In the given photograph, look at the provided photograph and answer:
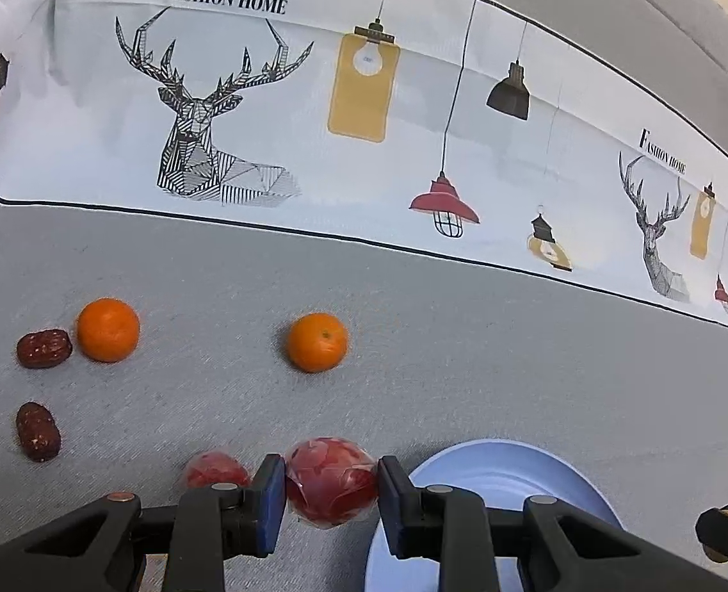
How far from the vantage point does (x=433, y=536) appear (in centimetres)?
9.5

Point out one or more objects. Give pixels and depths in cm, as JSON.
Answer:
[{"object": "cloth", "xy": [246, 135], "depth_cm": 42.1}]

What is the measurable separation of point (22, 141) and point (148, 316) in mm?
229

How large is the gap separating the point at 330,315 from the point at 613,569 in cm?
26.1

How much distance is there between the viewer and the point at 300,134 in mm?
438

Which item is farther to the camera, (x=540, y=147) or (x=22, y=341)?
(x=540, y=147)

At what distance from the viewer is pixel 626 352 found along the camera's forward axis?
0.456 m

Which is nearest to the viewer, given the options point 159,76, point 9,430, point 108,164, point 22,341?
point 9,430

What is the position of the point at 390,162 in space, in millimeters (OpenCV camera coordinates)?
(28, -136, 470)

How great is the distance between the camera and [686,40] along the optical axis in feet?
1.687

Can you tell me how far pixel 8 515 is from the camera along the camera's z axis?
16.6 centimetres

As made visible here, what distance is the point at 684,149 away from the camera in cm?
59.8

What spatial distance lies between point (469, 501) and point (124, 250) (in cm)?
30.3

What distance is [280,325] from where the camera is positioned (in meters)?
0.319

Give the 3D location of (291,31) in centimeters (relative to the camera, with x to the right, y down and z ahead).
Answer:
(-6.7, -26.5, 41.7)

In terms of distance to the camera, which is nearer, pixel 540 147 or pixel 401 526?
pixel 401 526

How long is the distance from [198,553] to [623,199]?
2.228 feet

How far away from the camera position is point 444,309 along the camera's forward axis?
0.391 metres
